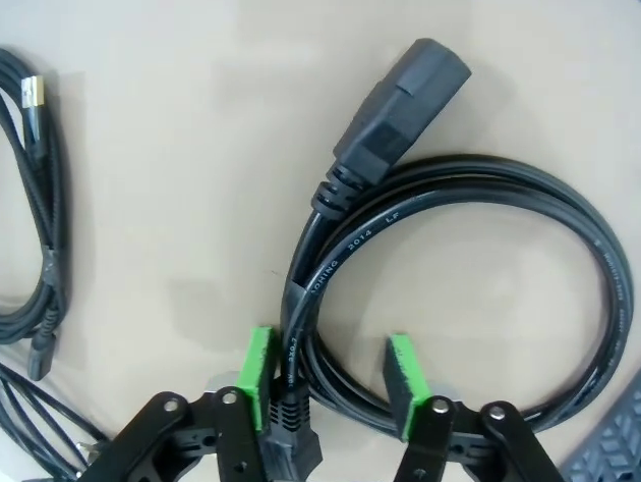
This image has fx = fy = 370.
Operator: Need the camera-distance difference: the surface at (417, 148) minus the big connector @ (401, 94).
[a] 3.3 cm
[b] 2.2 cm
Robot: [b]
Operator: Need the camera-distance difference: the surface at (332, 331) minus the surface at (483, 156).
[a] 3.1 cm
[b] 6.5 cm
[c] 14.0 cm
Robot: [a]
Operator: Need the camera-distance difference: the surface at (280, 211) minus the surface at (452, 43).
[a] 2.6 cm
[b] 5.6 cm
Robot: [a]
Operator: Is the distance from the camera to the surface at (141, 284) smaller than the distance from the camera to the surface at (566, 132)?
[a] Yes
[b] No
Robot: [b]
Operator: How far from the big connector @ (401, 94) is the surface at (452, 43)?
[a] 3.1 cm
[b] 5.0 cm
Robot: [a]
